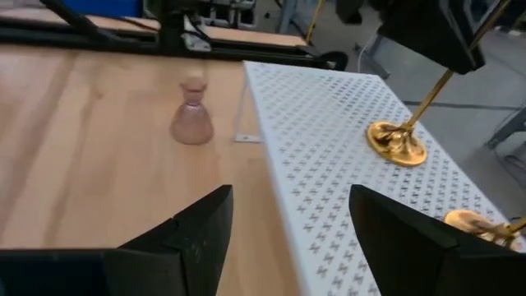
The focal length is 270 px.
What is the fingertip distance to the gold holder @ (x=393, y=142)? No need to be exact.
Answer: 212 millimetres
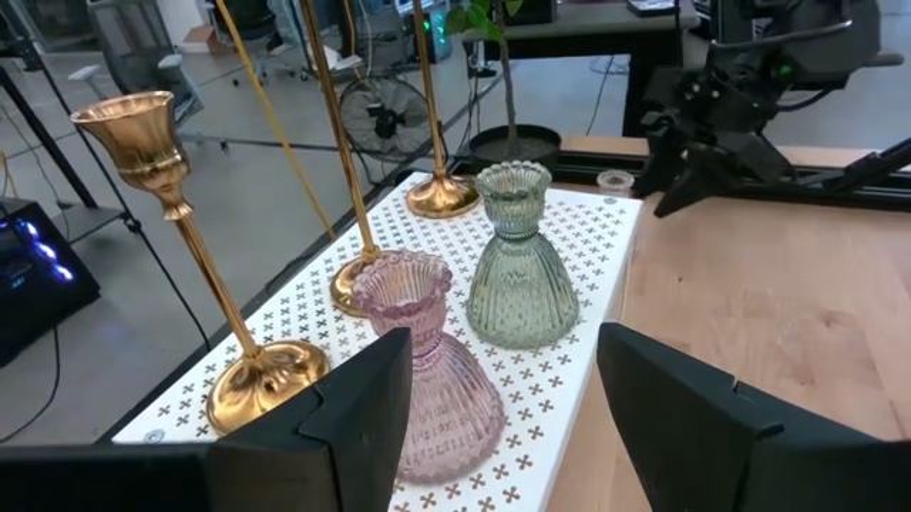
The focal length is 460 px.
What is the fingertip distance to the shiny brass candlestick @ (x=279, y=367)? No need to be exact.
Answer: 177 millimetres
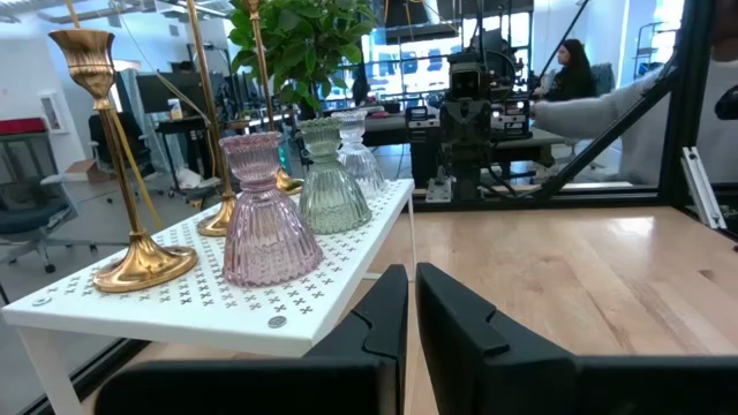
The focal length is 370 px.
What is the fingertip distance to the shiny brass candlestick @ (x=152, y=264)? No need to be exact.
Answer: 216 millimetres
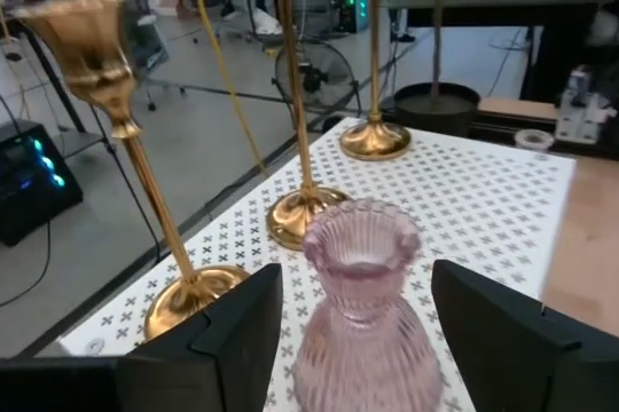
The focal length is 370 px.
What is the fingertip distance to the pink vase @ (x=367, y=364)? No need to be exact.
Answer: 52 millimetres
